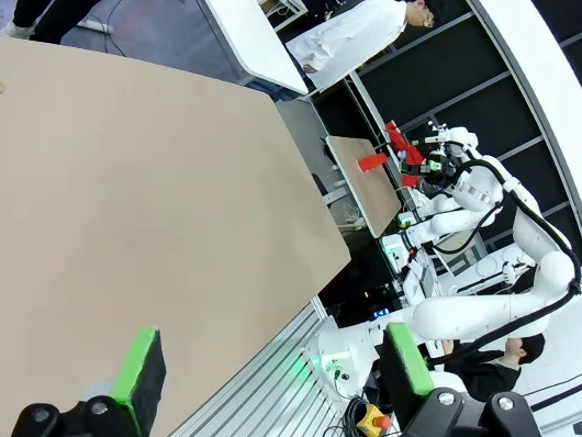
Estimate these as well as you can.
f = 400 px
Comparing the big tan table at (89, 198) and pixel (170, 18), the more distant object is pixel (170, 18).
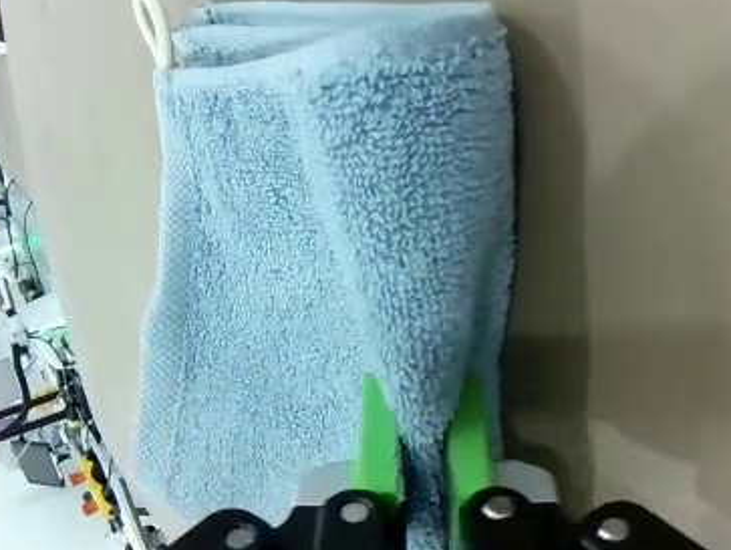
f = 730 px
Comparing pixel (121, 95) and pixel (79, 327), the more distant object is pixel (79, 327).
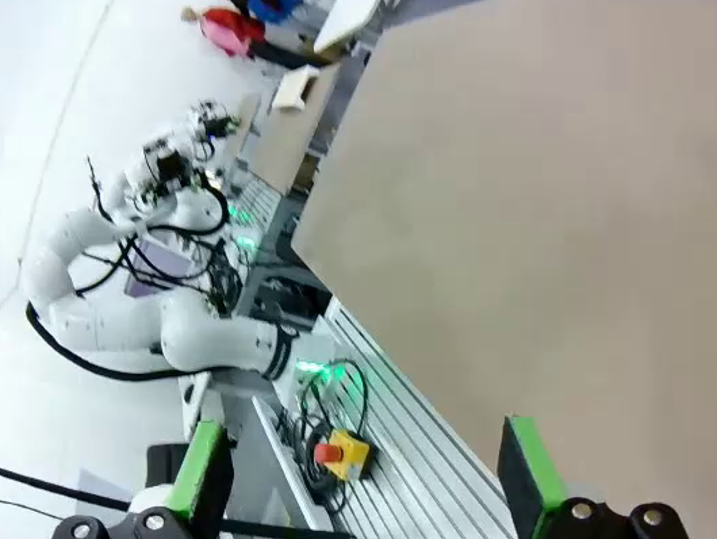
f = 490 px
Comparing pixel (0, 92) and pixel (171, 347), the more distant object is pixel (0, 92).
